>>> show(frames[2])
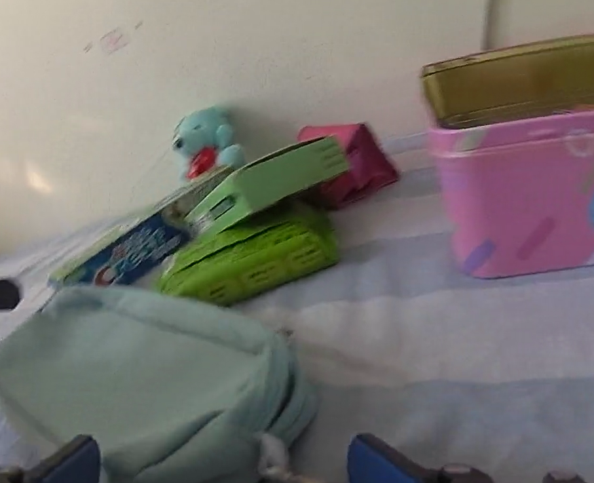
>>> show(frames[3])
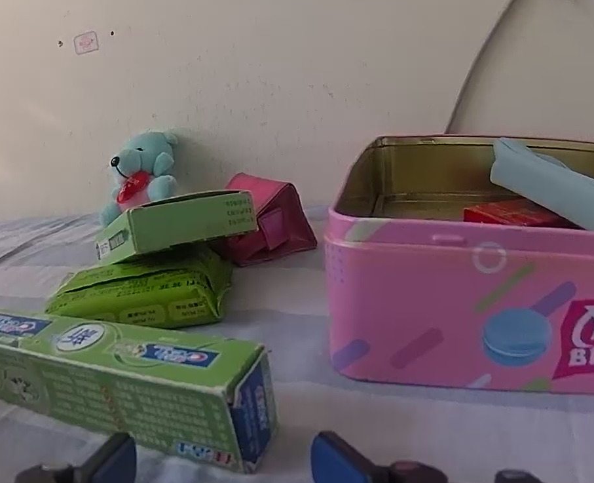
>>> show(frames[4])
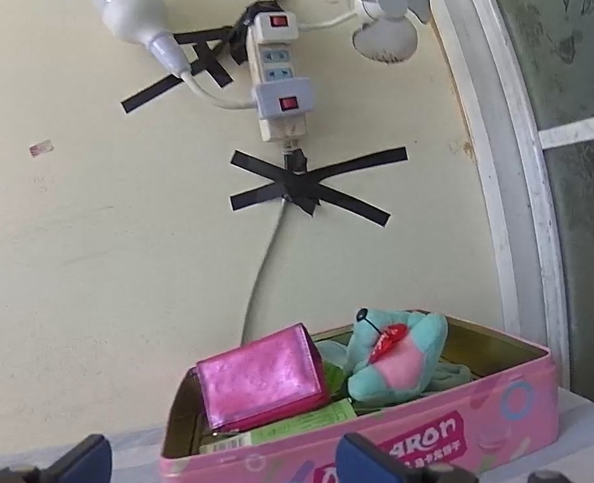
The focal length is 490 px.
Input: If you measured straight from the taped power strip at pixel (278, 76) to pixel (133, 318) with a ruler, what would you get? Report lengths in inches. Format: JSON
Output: {"answer_in": 13.6}
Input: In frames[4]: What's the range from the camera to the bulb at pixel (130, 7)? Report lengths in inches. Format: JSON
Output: {"answer_in": 19.6}
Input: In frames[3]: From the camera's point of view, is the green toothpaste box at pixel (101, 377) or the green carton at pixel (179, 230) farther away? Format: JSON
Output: {"answer": "green carton"}
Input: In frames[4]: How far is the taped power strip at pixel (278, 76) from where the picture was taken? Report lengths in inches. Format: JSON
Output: {"answer_in": 22.2}
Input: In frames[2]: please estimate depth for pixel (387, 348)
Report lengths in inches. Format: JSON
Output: {"answer_in": 7.9}
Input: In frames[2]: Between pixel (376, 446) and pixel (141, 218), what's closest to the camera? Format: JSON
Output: {"answer": "pixel (376, 446)"}
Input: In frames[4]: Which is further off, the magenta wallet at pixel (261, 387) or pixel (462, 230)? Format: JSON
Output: {"answer": "pixel (462, 230)"}
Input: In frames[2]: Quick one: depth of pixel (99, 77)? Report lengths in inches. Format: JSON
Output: {"answer_in": 21.6}
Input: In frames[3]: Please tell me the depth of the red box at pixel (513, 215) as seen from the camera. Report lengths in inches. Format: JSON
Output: {"answer_in": 13.5}
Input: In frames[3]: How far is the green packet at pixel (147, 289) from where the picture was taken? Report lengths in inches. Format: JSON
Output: {"answer_in": 10.2}
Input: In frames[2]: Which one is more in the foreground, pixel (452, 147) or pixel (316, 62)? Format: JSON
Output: {"answer": "pixel (452, 147)"}
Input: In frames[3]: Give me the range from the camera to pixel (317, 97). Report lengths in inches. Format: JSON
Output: {"answer_in": 18.7}
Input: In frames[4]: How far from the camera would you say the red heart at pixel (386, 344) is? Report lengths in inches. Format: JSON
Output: {"answer_in": 14.9}
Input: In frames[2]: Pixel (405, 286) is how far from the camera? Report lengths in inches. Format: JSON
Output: {"answer_in": 9.4}
